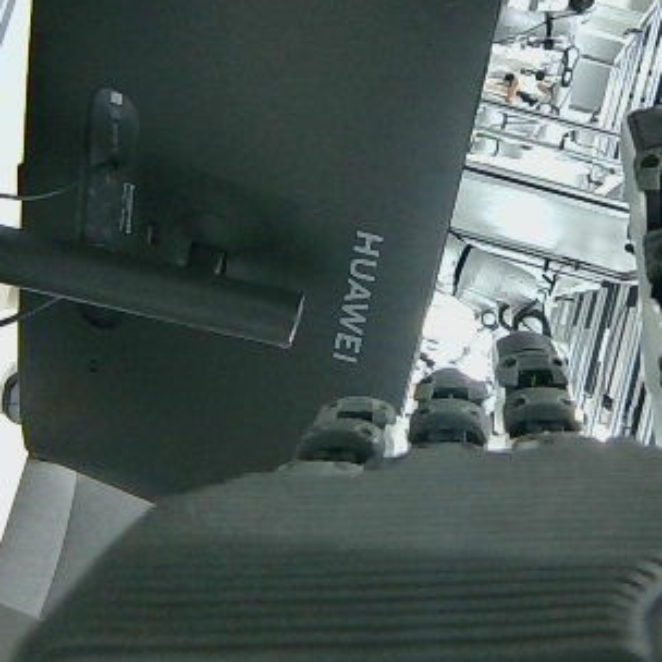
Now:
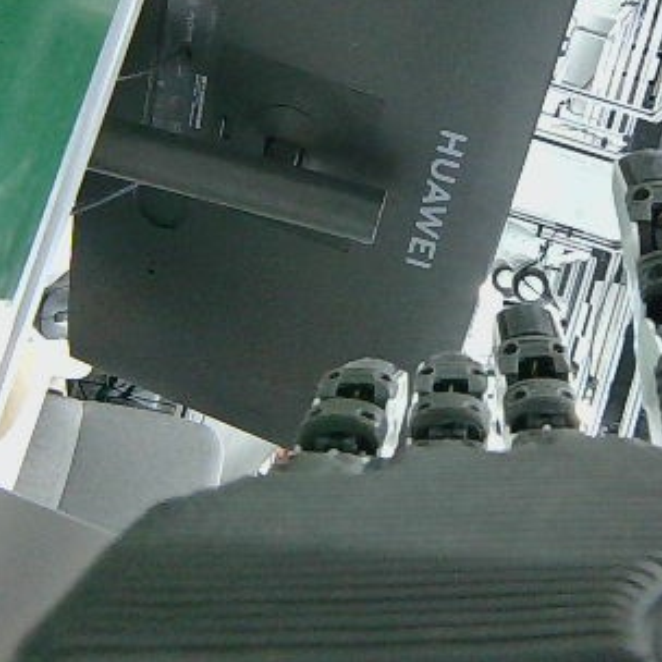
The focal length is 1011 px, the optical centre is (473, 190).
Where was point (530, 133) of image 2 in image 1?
[441, 231]
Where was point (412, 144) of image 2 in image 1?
[330, 245]
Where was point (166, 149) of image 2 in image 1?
[85, 263]
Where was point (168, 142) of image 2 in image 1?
[86, 256]
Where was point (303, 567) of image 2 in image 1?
on the gripper
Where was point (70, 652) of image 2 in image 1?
on the gripper
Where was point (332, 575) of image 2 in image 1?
on the gripper
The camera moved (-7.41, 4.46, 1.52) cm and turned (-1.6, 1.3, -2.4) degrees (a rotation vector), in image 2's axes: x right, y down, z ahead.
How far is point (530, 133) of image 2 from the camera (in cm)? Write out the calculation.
Same point in image 1: (441, 231)
Lens distortion: small
With the camera's turn undone = (441, 231) rotated by (1.6, -1.3, 2.4) degrees = (417, 201)
Parallax in x = 417 − 530 = -113 px
Pixels from centre = 417 − 473 = -56 px
Depth = (focal length × move right − pixels from centre × move ahead) ÷ parallax = (1011 × (-7.41) − (-56) × 1.52) ÷ (-113) = (-7491.51 − (-85.12)) ÷ (-113) = -7406.39 ÷ (-113) = 65.5 cm
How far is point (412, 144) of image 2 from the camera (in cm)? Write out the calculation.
Same point in image 1: (330, 245)
Lens distortion: small
With the camera's turn undone = (330, 245) rotated by (1.6, -1.3, 2.4) degrees = (305, 210)
Parallax in x = 305 − 412 = -107 px
Pixels from centre = 305 − 473 = -168 px
Depth = (focal length × move right − pixels from centre × move ahead) ÷ parallax = (1011 × (-7.41) − (-168) × 1.52) ÷ (-107) = (-7491.51 − (-255.36)) ÷ (-107) = -7236.15 ÷ (-107) = 67.6 cm
